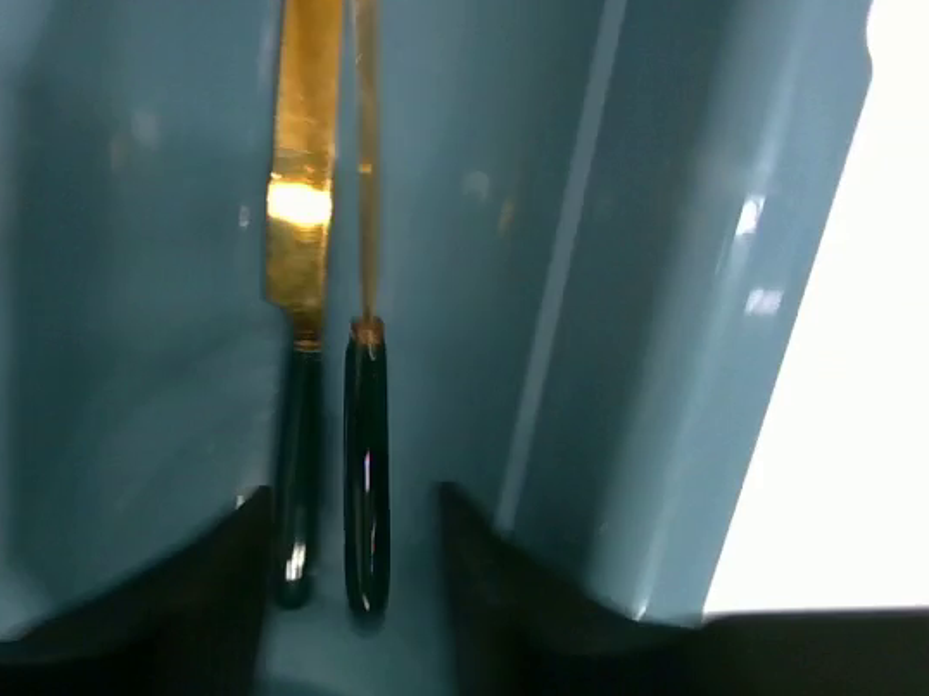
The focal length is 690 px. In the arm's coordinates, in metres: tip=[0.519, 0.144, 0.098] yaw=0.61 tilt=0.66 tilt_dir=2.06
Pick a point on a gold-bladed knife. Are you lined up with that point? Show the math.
Gold-bladed knife: at (304, 164)
Spot straight below the gripper: (348, 452)
Gap right in the image ≈ -0.010 m
Gap up in the image ≈ 0.075 m
Image right, in the arm's axes = (cos(yaw), sin(yaw)) = (cos(0.61), sin(0.61)) = (0.820, 0.573)
Image up, in the arm's axes = (-sin(yaw), cos(yaw)) = (-0.573, 0.820)
Move = gap right × image right + gap up × image up = -0.010 × (0.820, 0.573) + 0.075 × (-0.573, 0.820) = (-0.051, 0.056) m
New position = tip + move = (0.519, 0.144) + (-0.051, 0.056) = (0.468, 0.200) m
Distance to move = √((-0.051)² + 0.056²) = 0.076 m
Lined up (within 0.02 m)? 0.076 ≥ 0.02, so no
